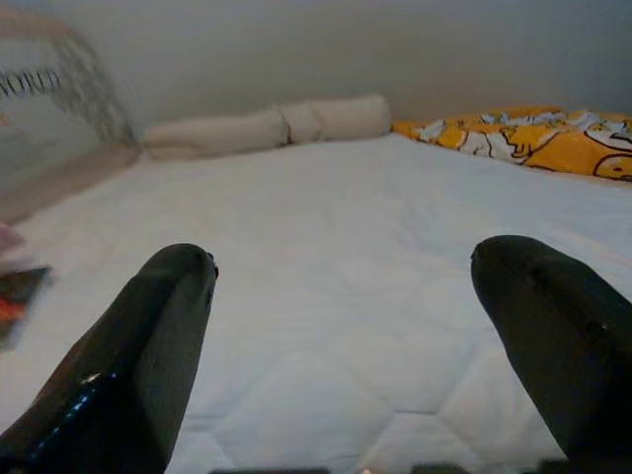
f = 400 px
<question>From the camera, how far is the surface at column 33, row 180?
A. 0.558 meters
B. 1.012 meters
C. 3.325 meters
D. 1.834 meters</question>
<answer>B</answer>
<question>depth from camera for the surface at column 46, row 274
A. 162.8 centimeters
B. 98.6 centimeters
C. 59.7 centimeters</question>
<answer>C</answer>
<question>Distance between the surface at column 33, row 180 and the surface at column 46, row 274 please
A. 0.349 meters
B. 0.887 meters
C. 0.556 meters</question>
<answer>C</answer>
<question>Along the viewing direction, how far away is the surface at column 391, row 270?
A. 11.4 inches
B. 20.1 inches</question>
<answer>B</answer>
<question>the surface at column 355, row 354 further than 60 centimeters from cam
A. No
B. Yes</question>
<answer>A</answer>
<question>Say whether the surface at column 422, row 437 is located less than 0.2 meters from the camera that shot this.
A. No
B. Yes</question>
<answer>A</answer>
